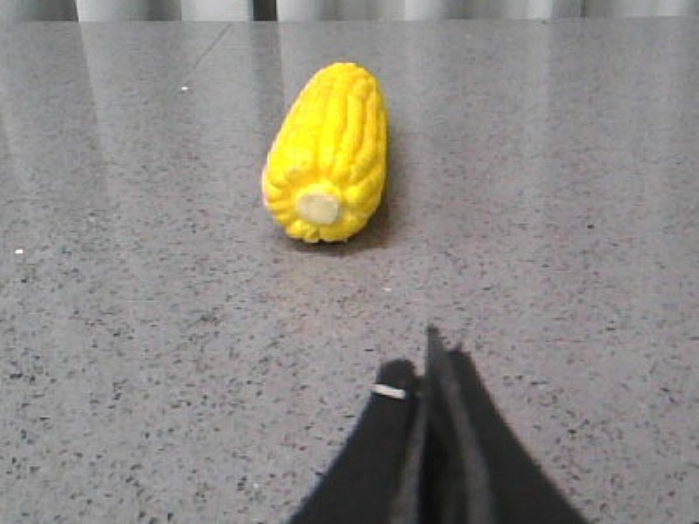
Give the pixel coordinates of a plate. Plate not visible.
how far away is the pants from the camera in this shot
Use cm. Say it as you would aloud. Not found.
